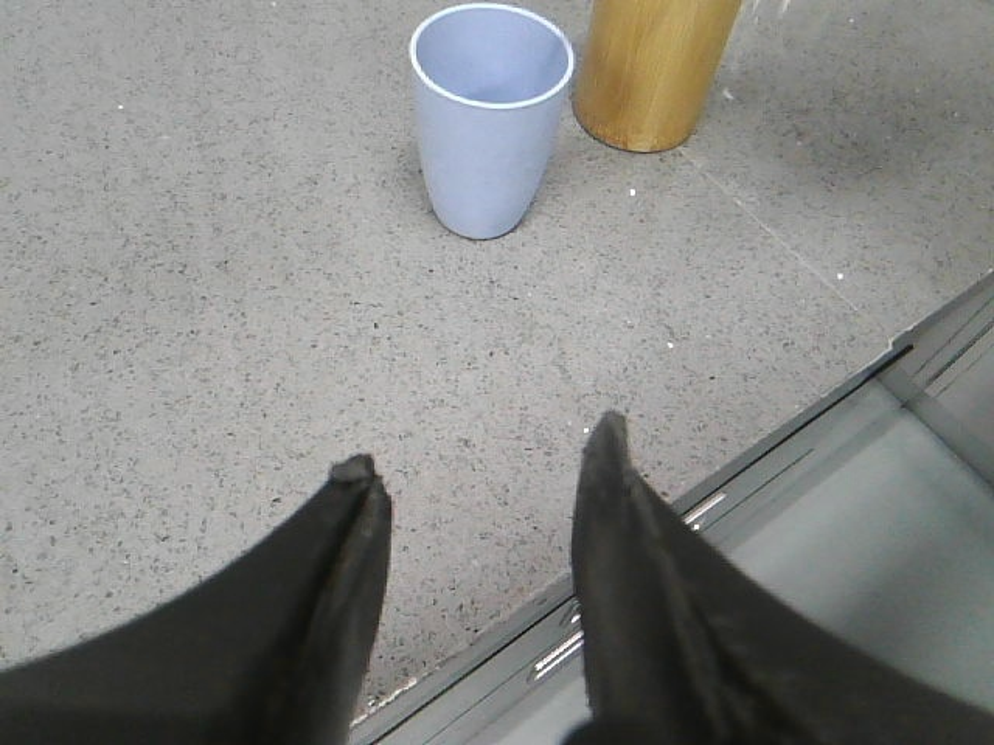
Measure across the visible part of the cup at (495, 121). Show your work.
Physical size ≈ 6.8 cm
Endpoints: (417, 121), (558, 121)
Size in the image = 558 - 417 = 141 px
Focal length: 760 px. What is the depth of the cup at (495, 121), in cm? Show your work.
Distance from the camera = focal length · physical size / size in the image = 760 · 6.8 / 141 = 36.7 cm
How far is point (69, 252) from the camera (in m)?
0.409
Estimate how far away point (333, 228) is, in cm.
43.3
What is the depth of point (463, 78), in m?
0.409
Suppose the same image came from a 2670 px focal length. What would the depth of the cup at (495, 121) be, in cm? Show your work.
Distance from the camera = focal length · physical size / size in the image = 2670 · 6.8 / 141 = 128.8 cm
